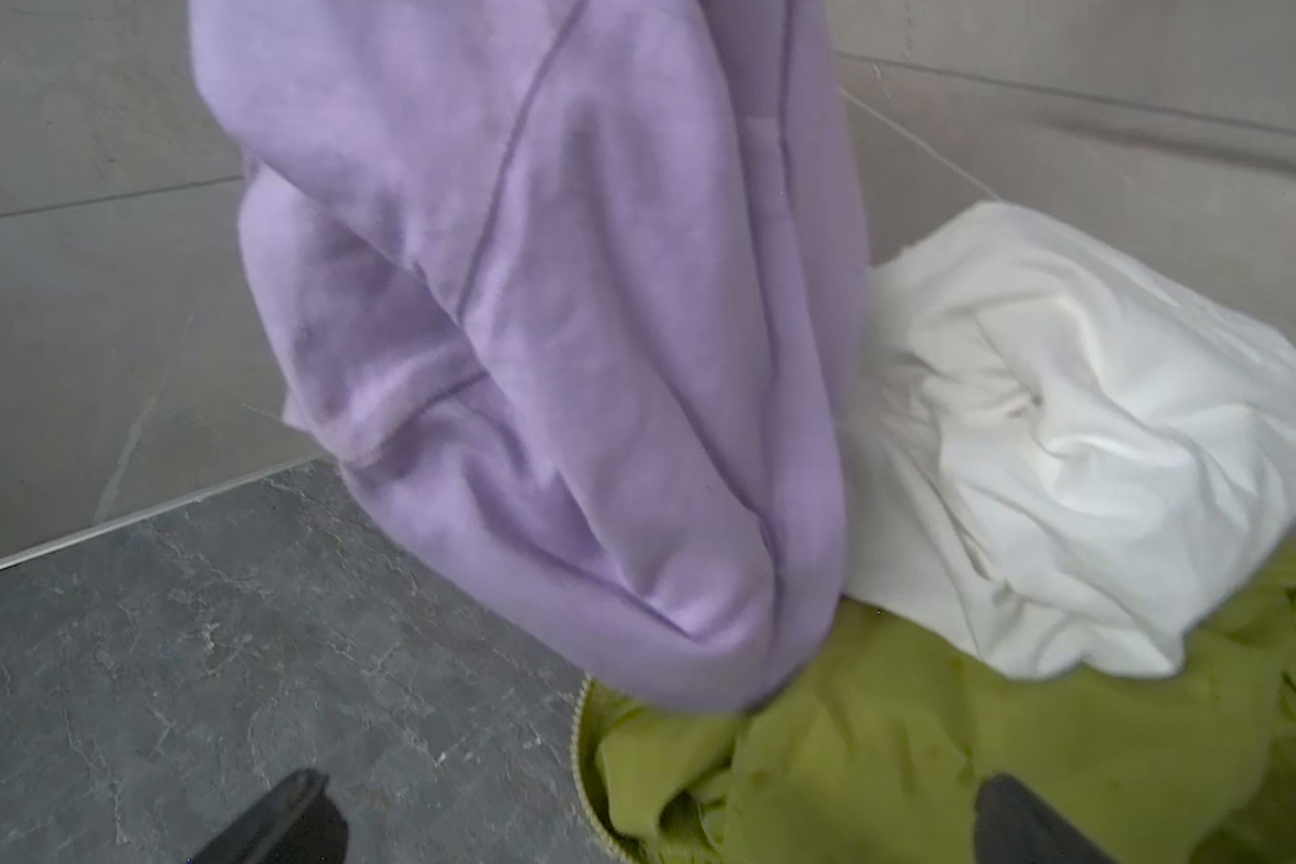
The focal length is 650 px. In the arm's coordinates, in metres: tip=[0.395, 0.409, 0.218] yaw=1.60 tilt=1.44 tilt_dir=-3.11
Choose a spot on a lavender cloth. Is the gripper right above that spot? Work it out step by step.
Lavender cloth: at (512, 55)
Spot straight below the gripper: below the picture
Offset right in the picture ≈ -0.025 m
Offset up in the picture ≈ 0.076 m
Picture right, in the arm's axes = (cos(yaw), sin(yaw)) = (cos(1.60), sin(1.60)) = (-0.029, 1.000)
Picture up, in the arm's axes = (-sin(yaw), cos(yaw)) = (-1.000, -0.029)
Move = offset right × picture right + offset up × picture up = -0.025 × (-0.029, 1.000) + 0.076 × (-1.000, -0.029) = (-0.075, -0.027) m
Target = tip + move = (0.395, 0.409) + (-0.075, -0.027) = (0.320, 0.382) m
Length of the move = √((-0.075)² + (-0.027)²) = 0.080 m
Lined up (within 0.02 m)? 0.080 ≥ 0.02, so no
